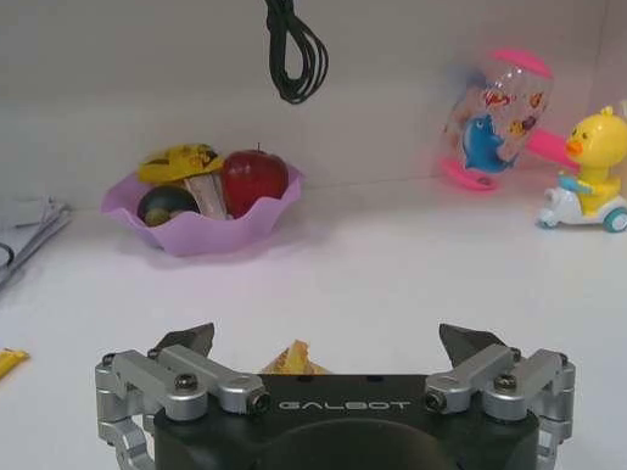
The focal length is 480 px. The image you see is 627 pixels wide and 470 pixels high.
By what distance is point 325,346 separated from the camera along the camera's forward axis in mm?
349

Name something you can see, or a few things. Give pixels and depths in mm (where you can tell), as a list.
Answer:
- wedge (292, 359)
- purple bowl (210, 222): 436 mm

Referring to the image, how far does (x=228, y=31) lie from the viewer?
1.841 ft

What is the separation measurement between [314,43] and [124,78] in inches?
11.34

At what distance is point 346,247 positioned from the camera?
0.491 meters

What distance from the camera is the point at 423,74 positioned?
616 mm

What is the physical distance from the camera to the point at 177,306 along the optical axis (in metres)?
0.403

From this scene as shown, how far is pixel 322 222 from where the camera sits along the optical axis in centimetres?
55.1

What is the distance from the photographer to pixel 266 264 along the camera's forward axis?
1.522ft

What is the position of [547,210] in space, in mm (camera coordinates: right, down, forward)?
(246, -26, 503)

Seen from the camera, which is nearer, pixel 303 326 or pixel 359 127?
pixel 303 326

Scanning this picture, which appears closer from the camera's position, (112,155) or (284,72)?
(284,72)

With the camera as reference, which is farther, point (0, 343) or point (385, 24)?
point (385, 24)

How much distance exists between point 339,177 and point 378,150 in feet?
0.211

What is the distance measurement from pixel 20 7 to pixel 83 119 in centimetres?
13.6

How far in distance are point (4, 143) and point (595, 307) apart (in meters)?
0.660

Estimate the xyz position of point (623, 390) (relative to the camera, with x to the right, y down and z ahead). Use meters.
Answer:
(0.193, 0.097, 0.299)

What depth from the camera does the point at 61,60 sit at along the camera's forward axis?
54.8cm
